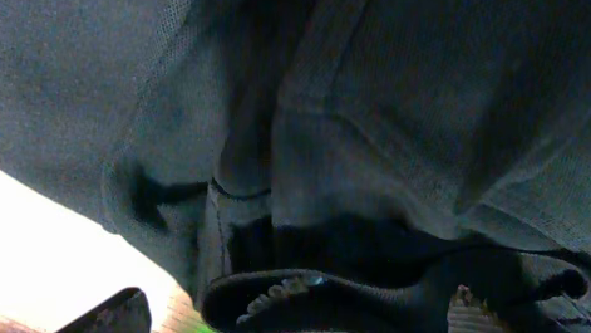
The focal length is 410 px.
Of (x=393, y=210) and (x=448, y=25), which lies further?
(x=393, y=210)

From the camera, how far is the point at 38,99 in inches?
4.63

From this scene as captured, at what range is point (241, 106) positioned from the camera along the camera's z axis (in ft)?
0.39

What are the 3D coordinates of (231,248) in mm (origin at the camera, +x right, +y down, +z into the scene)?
(-21, 27, 137)

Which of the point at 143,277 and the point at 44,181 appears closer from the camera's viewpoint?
the point at 44,181

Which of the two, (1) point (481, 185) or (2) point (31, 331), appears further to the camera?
(2) point (31, 331)

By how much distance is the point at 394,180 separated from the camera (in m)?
0.12

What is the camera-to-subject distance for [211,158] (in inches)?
5.13

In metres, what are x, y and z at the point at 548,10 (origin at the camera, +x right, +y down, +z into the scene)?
(0.061, -0.038, 0.097)

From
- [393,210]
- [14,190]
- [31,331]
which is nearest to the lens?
[393,210]

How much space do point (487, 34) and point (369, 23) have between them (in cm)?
2.9

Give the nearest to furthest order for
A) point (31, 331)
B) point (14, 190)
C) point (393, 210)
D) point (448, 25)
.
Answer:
point (448, 25) → point (393, 210) → point (14, 190) → point (31, 331)

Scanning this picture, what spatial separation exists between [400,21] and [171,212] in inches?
3.69

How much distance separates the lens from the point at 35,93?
11.7 cm

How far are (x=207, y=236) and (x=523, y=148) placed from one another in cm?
10.1

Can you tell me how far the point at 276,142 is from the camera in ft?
0.39

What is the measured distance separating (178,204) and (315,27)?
0.07 m

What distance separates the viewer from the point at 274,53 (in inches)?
4.43

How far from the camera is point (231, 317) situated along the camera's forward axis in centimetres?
14.1

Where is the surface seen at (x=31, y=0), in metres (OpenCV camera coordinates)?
(-0.069, -0.043, 0.106)

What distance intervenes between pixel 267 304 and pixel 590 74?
0.378ft

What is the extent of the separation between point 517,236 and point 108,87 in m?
0.13

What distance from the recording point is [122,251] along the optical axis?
0.552 feet
